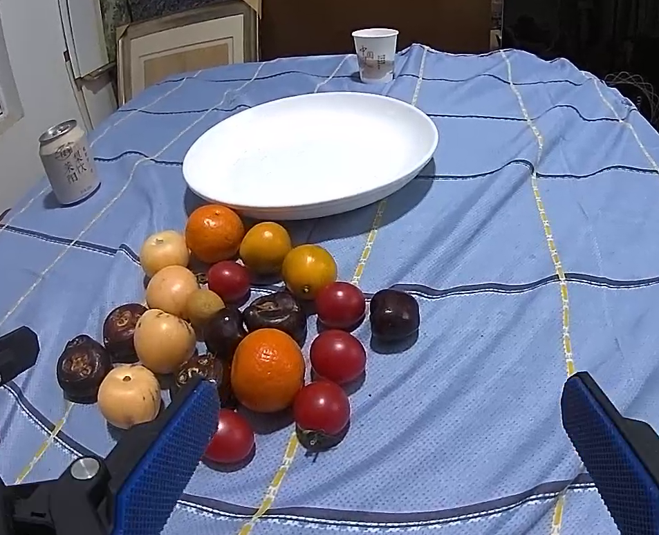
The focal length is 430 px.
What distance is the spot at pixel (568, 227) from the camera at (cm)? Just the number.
32

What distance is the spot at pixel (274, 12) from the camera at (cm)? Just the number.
134

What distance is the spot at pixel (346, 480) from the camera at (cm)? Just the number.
19

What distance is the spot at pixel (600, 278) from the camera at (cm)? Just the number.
27

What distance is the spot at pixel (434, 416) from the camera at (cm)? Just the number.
21

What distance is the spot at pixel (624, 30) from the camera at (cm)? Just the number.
102

